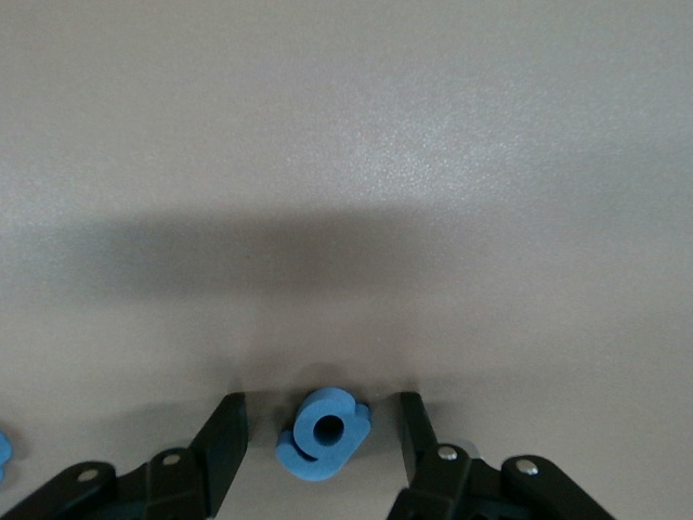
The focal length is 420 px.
Locate a blue letter with one point. Don't guess: give 'None' if it isn't shown.
(325, 432)
Please tell me the depth of the spot at (439, 36) as seen from the camera. [inches] Round it. Spell it out.
five inches
